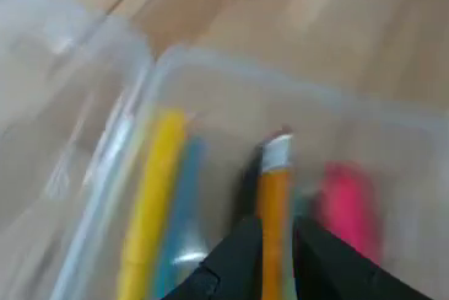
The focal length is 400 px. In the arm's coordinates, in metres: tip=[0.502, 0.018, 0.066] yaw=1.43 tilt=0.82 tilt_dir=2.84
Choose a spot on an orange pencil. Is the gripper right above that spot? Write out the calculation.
Orange pencil: at (272, 209)
Going straight down, the gripper lands at: (245, 281)
Offset right in the image ≈ 0.008 m
Offset up in the image ≈ 0.024 m
Image right, in the arm's axes = (cos(yaw), sin(yaw)) = (cos(1.43), sin(1.43)) = (0.140, 0.990)
Image up, in the arm's axes = (-sin(yaw), cos(yaw)) = (-0.990, 0.140)
Move = offset right × image right + offset up × image up = 0.008 × (0.140, 0.990) + 0.024 × (-0.990, 0.140) = (-0.023, 0.011) m
Target = tip + move = (0.502, 0.018) + (-0.023, 0.011) = (0.479, 0.029) m
Length of the move = √((-0.023)² + 0.011²) = 0.025 m
Lined up (within 0.02 m)? 0.025 ≥ 0.02, so no
